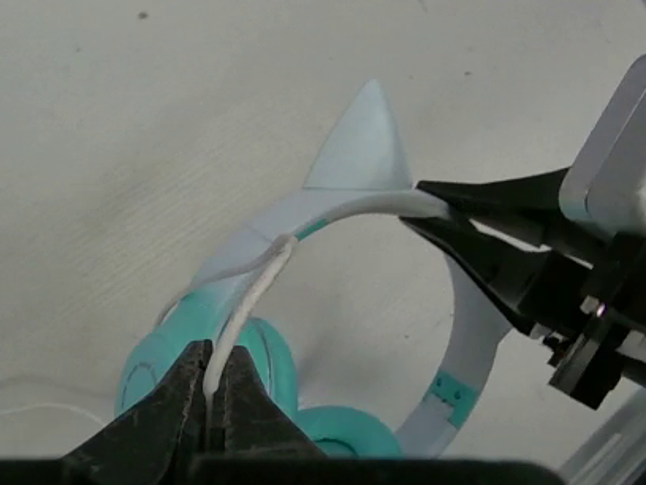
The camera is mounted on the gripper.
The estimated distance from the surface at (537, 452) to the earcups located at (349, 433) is 25.8 centimetres.
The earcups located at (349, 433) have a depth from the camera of 32.1 centimetres.
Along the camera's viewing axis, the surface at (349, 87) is 51.0 centimetres out.
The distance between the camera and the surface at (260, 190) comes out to 47.3 centimetres.
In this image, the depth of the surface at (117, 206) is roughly 43.7 centimetres.
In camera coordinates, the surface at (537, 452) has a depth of 51.3 centimetres.
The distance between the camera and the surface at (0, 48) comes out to 42.7 centimetres.
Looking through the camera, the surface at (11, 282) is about 40.5 centimetres away.
